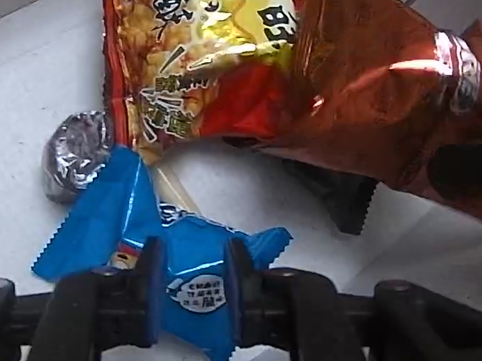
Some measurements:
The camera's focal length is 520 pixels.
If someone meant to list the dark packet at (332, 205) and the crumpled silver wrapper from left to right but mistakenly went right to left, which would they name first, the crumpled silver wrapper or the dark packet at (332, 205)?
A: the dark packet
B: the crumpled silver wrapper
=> A
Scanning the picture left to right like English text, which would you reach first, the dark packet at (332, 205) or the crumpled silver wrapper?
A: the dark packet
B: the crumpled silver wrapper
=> B
